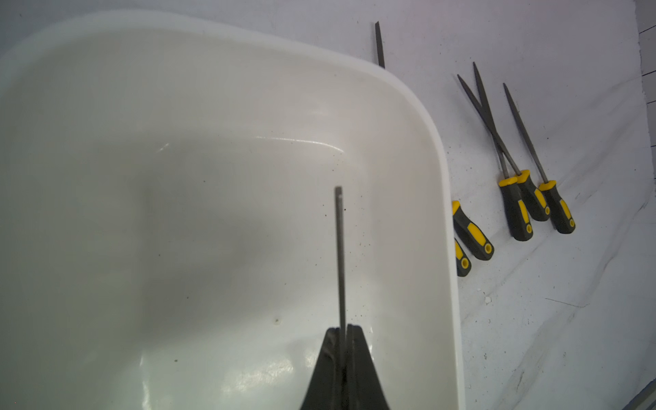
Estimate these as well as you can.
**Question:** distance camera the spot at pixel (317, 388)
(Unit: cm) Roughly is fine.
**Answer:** 7

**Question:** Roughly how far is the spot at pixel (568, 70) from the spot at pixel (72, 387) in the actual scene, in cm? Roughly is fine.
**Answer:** 55

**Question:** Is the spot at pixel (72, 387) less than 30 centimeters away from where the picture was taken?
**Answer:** Yes.

